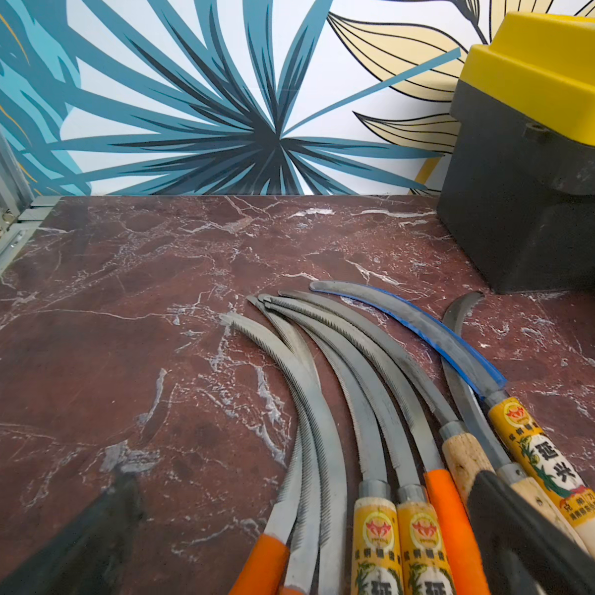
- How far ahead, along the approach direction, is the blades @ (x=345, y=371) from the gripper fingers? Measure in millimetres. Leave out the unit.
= 123
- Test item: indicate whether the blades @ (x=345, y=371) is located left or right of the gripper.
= right
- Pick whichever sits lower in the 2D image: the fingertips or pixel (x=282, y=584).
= pixel (x=282, y=584)
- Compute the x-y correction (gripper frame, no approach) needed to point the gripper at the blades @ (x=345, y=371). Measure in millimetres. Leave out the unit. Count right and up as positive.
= 27, -60
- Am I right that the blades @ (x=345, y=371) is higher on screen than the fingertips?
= yes
